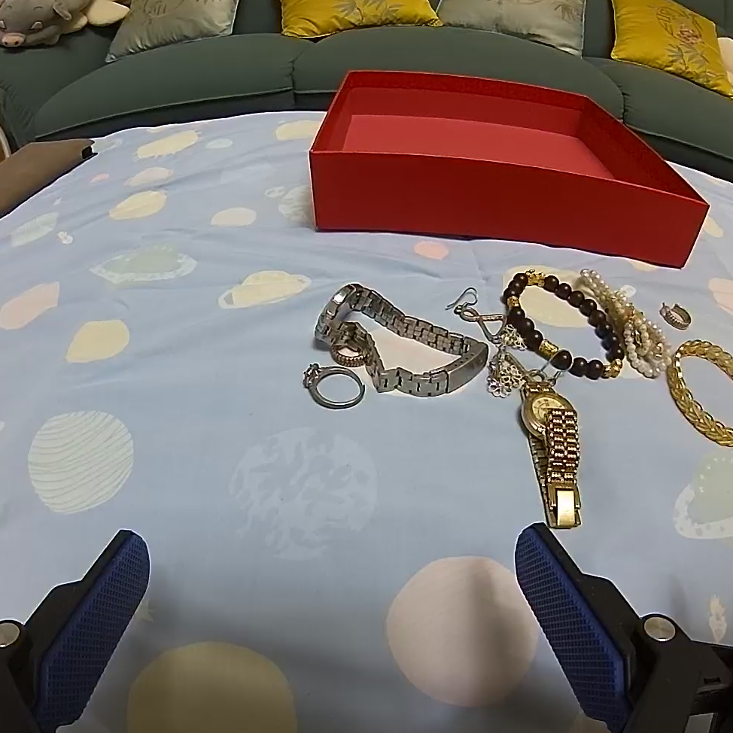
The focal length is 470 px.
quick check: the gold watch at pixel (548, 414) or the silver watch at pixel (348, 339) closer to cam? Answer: gold watch
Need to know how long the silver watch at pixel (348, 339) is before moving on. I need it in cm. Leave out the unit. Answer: 6.4
